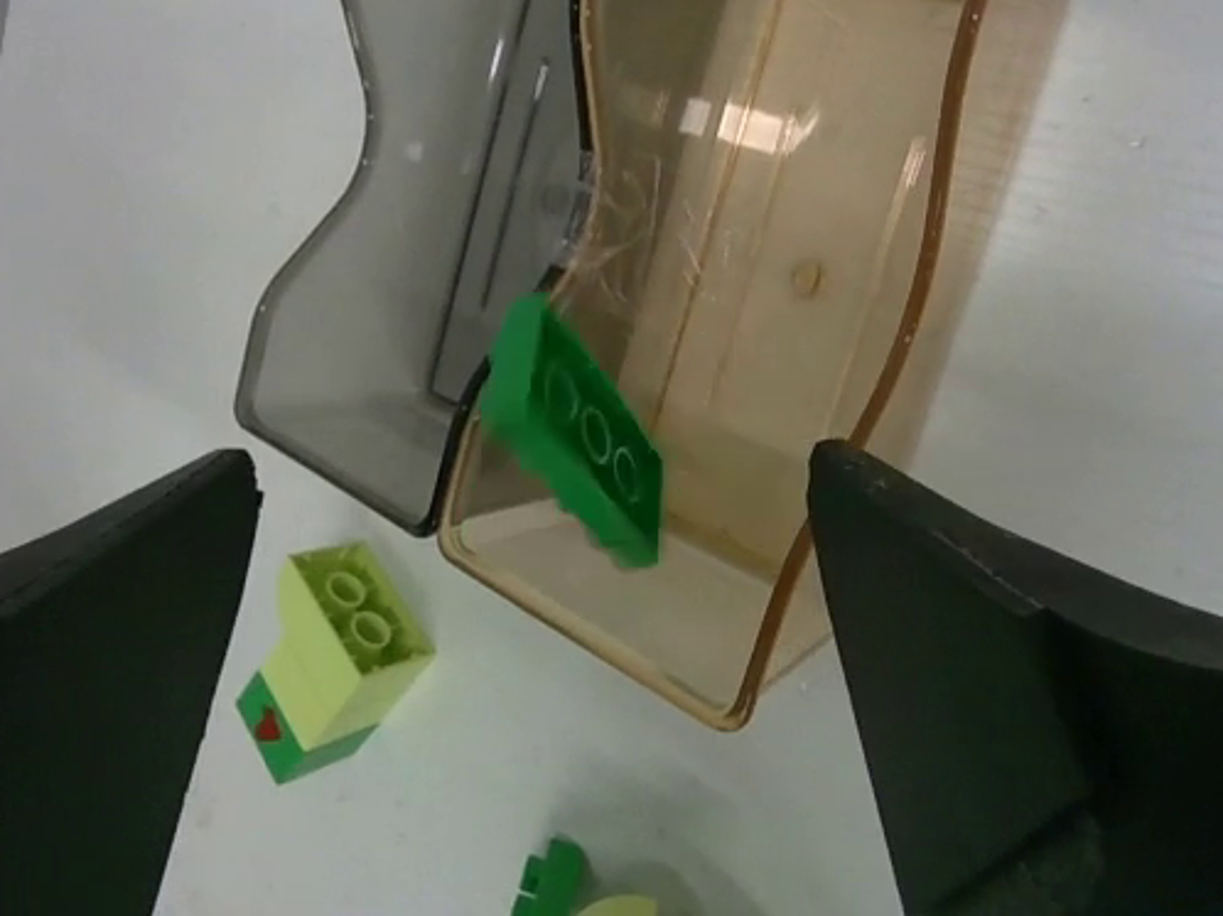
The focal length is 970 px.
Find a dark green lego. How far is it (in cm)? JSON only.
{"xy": [573, 430], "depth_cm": 20.7}
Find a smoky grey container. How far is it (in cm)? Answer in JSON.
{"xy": [426, 62], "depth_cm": 27.3}
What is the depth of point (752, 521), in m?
0.239
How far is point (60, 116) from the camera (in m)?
0.456
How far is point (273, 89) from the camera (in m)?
0.358
